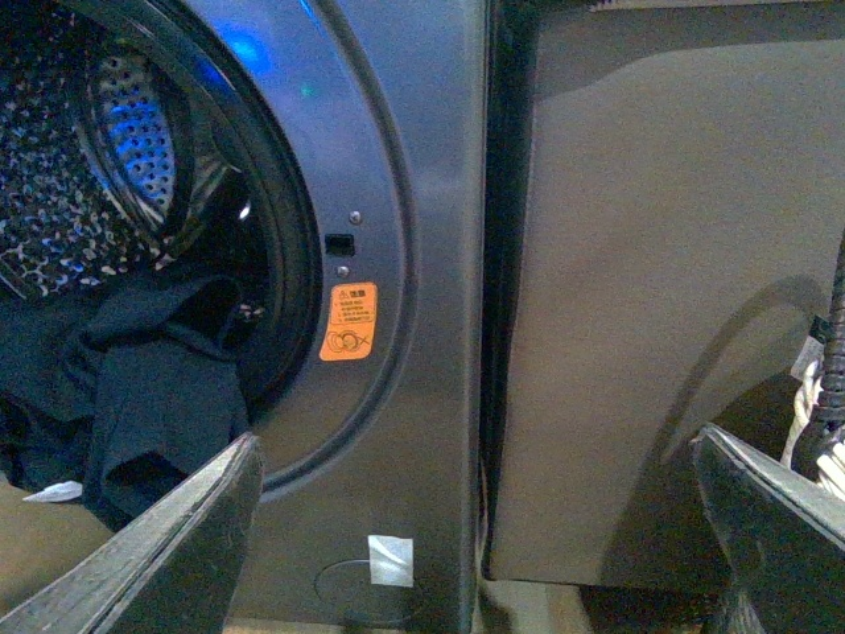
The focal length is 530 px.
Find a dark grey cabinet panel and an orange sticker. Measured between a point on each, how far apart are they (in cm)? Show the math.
Dark grey cabinet panel: pixel (647, 264), depth ≈ 33.4 cm
Orange sticker: pixel (346, 321), depth ≈ 35.6 cm
Gap across the image ≈ 19.8 cm
Depth gap = 35.6 - 33.4 = 2.2 cm
Distance = √(gap across the image² + depth gap²) = √(19.8² + 2.2²) = 19.9 cm
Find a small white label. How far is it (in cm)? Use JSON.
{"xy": [53, 493], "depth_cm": 42.2}
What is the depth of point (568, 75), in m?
0.29
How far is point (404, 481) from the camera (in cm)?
41.7
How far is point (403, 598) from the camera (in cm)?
50.2
